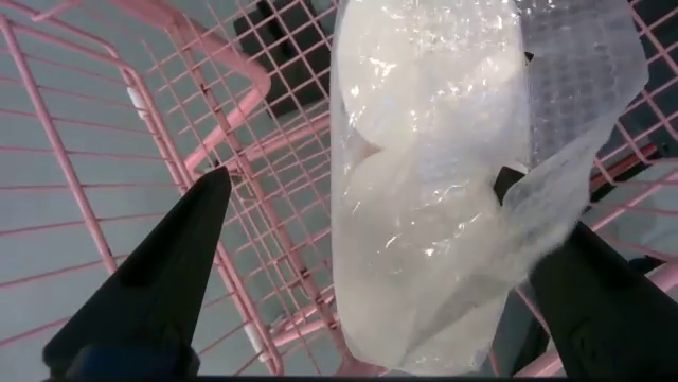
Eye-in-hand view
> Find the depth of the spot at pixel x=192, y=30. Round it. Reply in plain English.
From the viewpoint of this photo, the spot at pixel x=192, y=30 is 0.36m away.
